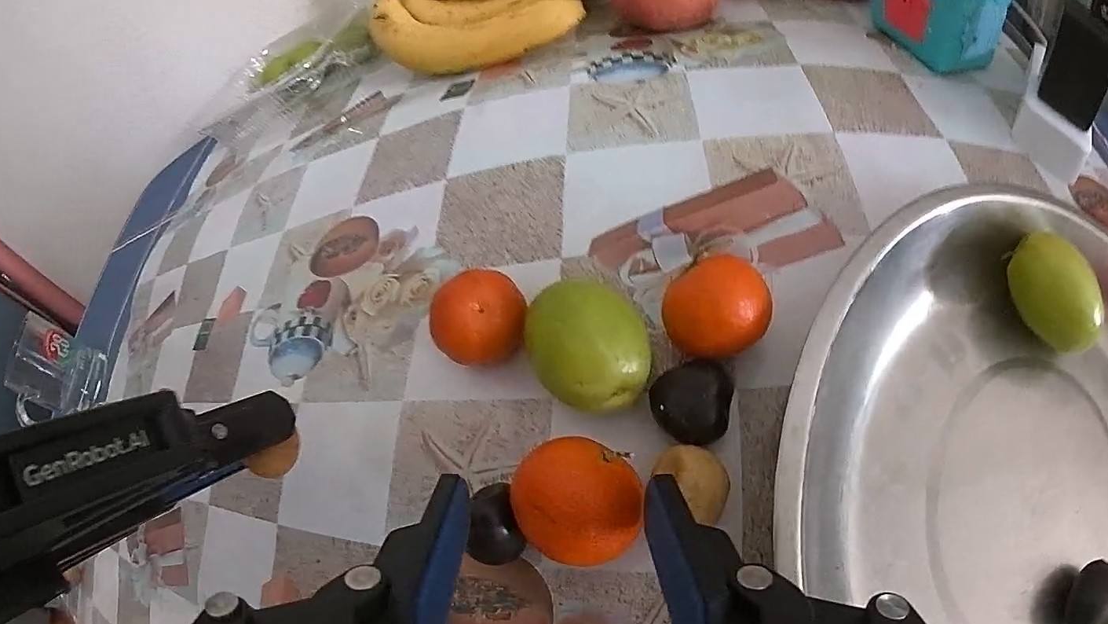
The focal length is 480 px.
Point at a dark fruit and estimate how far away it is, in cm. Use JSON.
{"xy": [692, 399], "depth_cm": 14.1}
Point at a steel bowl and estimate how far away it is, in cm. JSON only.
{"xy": [953, 463], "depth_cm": 11.9}
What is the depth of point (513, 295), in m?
0.173
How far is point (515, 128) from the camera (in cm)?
23.9
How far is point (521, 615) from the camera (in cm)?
14.7
